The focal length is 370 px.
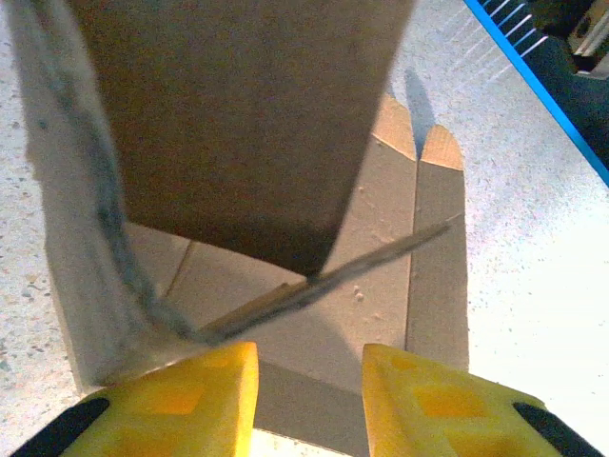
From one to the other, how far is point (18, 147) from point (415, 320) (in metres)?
0.24

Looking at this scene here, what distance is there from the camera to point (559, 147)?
1.515ft

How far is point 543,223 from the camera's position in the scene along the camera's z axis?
37.1cm

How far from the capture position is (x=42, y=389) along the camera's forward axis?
141mm

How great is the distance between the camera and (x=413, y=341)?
0.24 metres

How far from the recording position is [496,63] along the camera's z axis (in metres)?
0.47

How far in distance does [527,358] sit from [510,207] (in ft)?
0.46

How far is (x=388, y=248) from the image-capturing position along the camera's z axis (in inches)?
10.39

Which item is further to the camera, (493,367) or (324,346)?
(493,367)

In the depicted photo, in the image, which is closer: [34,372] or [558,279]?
[34,372]

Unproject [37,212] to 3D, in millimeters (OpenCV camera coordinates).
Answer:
(-118, -7, 162)

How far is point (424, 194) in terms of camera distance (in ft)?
0.99

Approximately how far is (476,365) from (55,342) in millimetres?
250

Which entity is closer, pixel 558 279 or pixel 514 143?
pixel 558 279

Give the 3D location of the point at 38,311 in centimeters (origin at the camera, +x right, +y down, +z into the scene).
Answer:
(-10.8, 3.4, 14.9)

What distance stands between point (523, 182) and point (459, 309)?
0.635 ft

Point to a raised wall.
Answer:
(237, 114)

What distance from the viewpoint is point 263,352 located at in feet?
0.64
